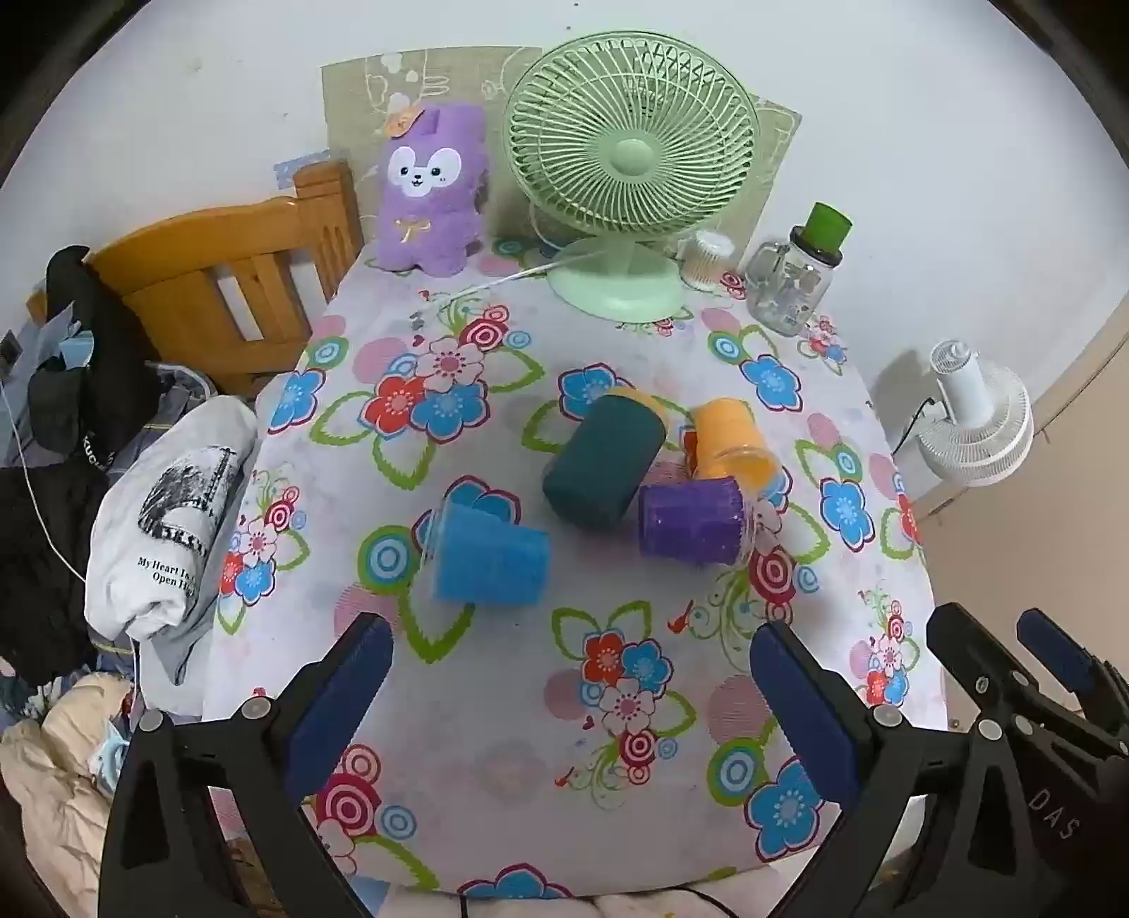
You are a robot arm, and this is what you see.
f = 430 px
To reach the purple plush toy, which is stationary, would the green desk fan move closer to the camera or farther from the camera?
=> Farther.
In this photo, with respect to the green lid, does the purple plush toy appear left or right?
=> Left.
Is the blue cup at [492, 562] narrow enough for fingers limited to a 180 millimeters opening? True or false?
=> True.
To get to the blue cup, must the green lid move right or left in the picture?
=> Left.
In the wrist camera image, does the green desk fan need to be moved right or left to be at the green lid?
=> Right.
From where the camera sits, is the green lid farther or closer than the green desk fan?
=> Farther.
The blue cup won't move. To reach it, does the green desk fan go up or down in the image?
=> Down.
